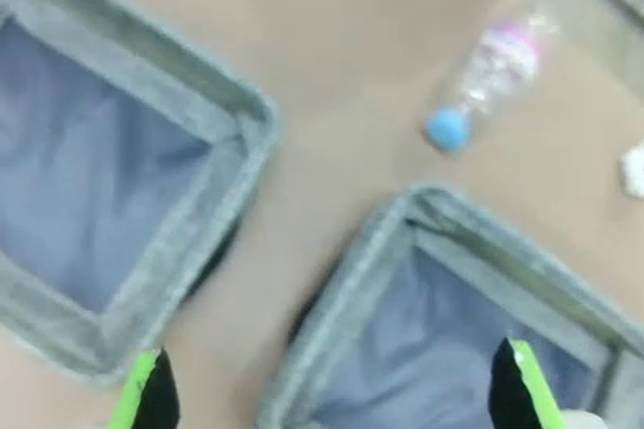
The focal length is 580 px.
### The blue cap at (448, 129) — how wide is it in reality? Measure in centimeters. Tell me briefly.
Probably around 3.5 cm.

